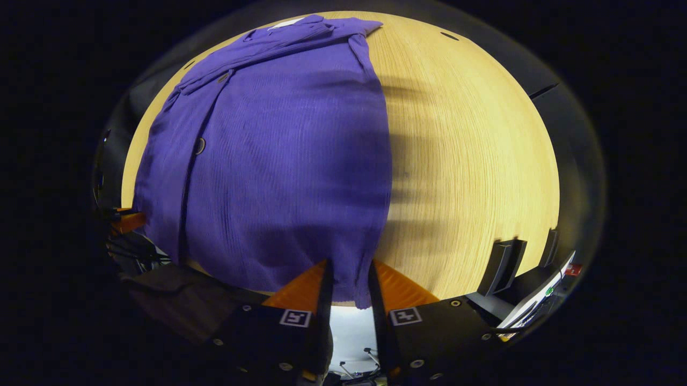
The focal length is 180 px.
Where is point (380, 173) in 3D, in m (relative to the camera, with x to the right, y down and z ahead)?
(0.028, -0.021, 0.132)

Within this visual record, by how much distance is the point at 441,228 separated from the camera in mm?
132

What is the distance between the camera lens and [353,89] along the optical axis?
0.432ft

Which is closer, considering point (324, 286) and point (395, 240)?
point (324, 286)

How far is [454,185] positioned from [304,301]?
0.16 metres

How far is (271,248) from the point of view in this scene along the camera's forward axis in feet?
0.43

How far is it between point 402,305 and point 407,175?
10.9 centimetres

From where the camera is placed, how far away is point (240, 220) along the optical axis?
5.18 inches

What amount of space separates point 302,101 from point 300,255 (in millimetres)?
156

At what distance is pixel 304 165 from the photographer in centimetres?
13.2

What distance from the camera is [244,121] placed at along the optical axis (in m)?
0.13

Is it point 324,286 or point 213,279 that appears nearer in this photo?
point 324,286

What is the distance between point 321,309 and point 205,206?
15.4 centimetres

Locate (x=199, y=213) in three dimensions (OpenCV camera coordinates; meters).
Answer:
(-0.152, 0.018, 0.132)

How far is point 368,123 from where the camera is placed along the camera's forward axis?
13.2 cm

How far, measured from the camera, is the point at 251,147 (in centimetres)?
13.3

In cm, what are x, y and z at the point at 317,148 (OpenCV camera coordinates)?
(-2.2, -4.5, 13.2)

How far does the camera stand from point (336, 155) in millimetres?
132

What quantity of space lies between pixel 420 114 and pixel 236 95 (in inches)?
7.99

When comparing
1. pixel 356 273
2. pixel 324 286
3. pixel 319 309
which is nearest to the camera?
pixel 319 309

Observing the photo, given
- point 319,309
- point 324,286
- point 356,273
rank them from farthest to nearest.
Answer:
1. point 356,273
2. point 324,286
3. point 319,309

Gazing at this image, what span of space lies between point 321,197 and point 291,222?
0.109 ft
